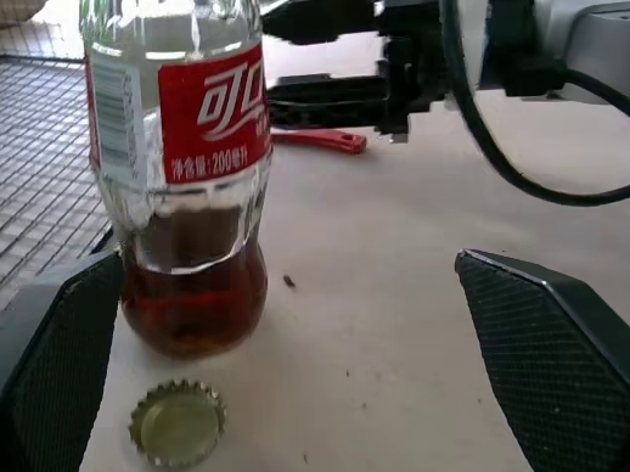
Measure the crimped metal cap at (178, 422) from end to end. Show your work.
Physical size: about 3.0 cm
Opposite edges: (147, 458), (210, 388)
Size in pixels = sqrt((210 - 147)^2 + (458 - 388)^2) = 94 px
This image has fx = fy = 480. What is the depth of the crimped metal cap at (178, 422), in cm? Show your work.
Depth = focal length * physical size / size in pixels = 480 * 3.0 / 94 = 15.3 cm
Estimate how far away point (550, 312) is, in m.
0.072
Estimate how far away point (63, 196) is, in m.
0.255
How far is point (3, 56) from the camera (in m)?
0.436
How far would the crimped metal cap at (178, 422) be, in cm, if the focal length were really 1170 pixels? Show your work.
Depth = focal length * physical size / size in pixels = 1170 * 3.0 / 94 = 37.3 cm
